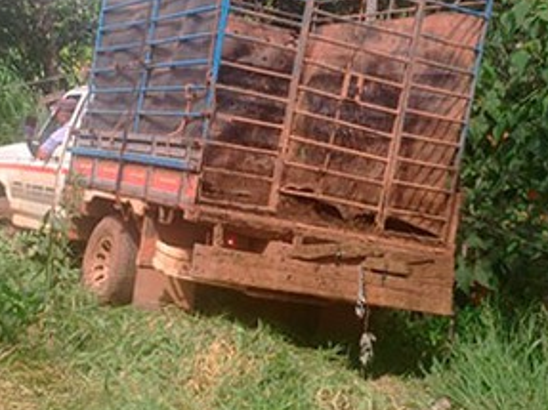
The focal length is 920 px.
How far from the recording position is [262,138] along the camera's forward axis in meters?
5.27

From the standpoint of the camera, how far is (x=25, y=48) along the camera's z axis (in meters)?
19.4

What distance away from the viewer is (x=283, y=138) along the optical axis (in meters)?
5.09

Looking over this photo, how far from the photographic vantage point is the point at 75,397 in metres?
4.16

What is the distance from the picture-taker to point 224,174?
5.13m

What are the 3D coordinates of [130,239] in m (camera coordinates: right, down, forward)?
(-0.96, 0.23, 6.13)

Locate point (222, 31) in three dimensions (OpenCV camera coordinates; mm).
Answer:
(-283, -948, 5034)

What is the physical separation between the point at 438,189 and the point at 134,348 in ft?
6.55

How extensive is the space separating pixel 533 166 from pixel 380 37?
118cm

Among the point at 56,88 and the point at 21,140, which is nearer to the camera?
the point at 21,140

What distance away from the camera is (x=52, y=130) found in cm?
818

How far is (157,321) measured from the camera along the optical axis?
5.27m

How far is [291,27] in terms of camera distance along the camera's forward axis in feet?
20.8

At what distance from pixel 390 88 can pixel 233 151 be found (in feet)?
3.38

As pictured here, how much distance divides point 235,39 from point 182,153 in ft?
2.35

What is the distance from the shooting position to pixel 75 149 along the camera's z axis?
22.8 feet

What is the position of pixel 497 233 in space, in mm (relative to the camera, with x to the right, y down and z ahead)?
(1383, 178, 5817)

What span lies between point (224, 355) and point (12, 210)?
160 inches

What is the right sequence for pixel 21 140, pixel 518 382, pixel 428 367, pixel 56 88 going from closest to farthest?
pixel 518 382 → pixel 428 367 → pixel 21 140 → pixel 56 88

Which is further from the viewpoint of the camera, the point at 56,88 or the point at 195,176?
the point at 56,88

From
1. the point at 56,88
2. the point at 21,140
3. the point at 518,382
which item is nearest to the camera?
the point at 518,382

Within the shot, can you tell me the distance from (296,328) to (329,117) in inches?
53.8

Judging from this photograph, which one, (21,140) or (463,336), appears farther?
(21,140)
